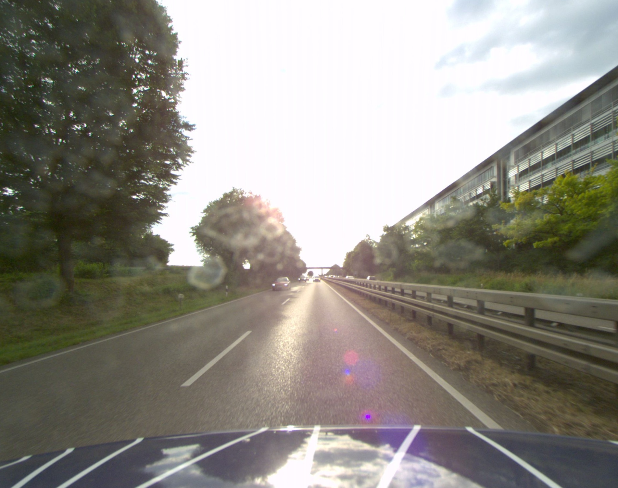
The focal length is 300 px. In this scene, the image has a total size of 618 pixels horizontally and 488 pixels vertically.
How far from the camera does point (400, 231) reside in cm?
5866

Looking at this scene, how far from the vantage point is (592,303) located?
15.8 metres

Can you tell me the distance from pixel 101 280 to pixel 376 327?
16.2 metres

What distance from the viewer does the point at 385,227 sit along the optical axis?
61.7m

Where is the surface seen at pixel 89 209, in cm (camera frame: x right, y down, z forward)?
(-905, -134, 1277)

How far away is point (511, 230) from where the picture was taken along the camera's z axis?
27196mm

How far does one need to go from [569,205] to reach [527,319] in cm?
3006

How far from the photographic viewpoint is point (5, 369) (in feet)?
18.5

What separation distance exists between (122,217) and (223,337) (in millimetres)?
7836

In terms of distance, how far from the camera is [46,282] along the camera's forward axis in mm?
12065

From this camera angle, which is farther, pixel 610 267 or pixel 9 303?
pixel 610 267

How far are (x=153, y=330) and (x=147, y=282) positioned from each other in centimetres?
1183

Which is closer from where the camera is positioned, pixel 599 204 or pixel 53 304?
pixel 53 304

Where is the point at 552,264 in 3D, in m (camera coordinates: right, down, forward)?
(22.60, 1.90, 26.64)

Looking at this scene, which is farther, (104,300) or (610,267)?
(610,267)

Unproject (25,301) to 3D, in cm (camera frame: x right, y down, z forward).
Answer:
(-1051, 218, 1111)

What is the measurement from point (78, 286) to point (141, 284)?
478 centimetres

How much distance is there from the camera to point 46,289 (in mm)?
12086

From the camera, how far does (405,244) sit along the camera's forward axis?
5698 cm

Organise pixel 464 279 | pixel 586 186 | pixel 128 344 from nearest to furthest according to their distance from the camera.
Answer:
pixel 128 344, pixel 586 186, pixel 464 279

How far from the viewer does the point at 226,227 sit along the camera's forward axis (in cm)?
3196

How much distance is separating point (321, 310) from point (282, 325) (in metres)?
4.07

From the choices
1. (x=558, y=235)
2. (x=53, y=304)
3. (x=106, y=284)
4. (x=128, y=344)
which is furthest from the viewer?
(x=558, y=235)
